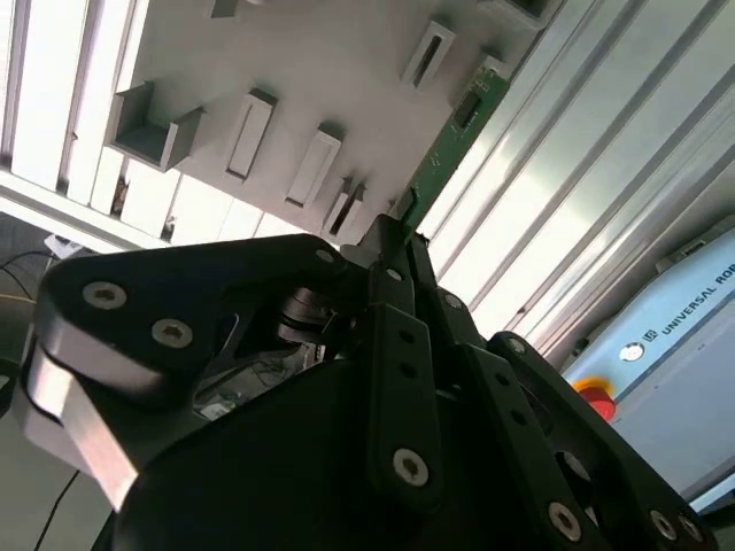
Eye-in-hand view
Between pixel (510,235) and pixel (285,93), the more distant from the lens is pixel (510,235).
Pixel (236,470) lies at roughly 2.4 in from the camera.
From the lens, pixel (660,110) is about 11.2 in away.
The depth of pixel (538,429) is 3.4 in.
Pixel (454,150) sits 6.4 in from the camera.
Pixel (52,276) appears at a camera distance of 2.9 in.
